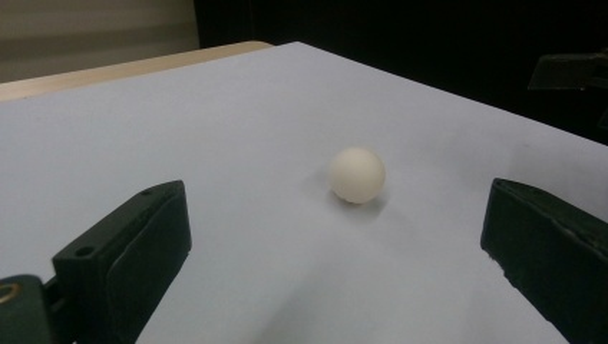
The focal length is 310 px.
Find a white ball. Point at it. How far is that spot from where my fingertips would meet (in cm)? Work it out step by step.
Where the fingertips would meet: at (330, 192), depth ~ 11.4 cm
White ball: at (357, 174), depth ~ 20.5 cm
Ahead = object depth - fingertip depth = 20.5 - 11.4 = 9.1 cm
Right of the fingertips ~ 2.6 cm
Down from the fingertips ~ -0.6 cm
Straight-line distance = sqrt(ahead**2 + right**2 + down**2) = sqrt(9.1**2 + 2.6**2 + (-0.6)**2) = 9.5 cm
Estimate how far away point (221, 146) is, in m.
0.266
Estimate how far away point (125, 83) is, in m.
0.337
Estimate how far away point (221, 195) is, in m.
0.219
